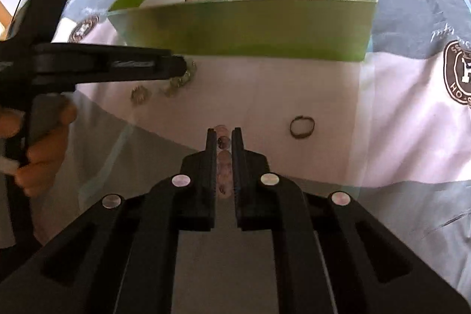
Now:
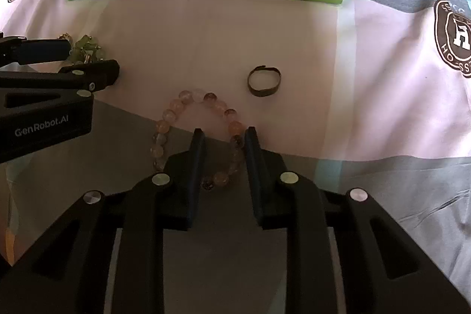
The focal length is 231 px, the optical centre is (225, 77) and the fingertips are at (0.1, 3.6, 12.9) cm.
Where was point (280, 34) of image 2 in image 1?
[314, 90]
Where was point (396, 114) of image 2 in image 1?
[405, 148]
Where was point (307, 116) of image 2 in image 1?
[334, 153]
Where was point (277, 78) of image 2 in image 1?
[311, 125]
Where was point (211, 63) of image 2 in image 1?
[262, 115]
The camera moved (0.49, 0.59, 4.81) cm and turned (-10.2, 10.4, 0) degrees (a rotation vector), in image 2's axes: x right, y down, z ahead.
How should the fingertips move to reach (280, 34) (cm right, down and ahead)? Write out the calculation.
In image 1: (314, 90)
Lens distortion: too large to triangulate
Depth ≈ 15.1 cm
Right of the camera = (x - centre x) · depth / focal length = (280 - 225) · 15.1 / 231 = 3.6 cm
Down from the camera = (y - centre y) · depth / focal length = (34 - 77) · 15.1 / 231 = -2.8 cm
Offset = (right, down, depth) - fingertips = (3.6, -2.8, 15.1) - (0.1, 3.6, 12.9) = (3.5, -6.4, 2.2) cm
Between the fingers? no
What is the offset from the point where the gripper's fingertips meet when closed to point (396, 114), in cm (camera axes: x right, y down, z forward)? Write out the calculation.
In image 1: (405, 148)
Lens distortion: too large to triangulate
Depth ≈ 11.6 cm
Right of the camera ≈ 10.9 cm
Down from the camera ≈ 2.4 cm
Offset = (right, down, depth) - fingertips = (10.9, 2.4, 11.6) - (0.1, 3.6, 12.9) = (10.8, -1.2, -1.3) cm
Between the fingers? no
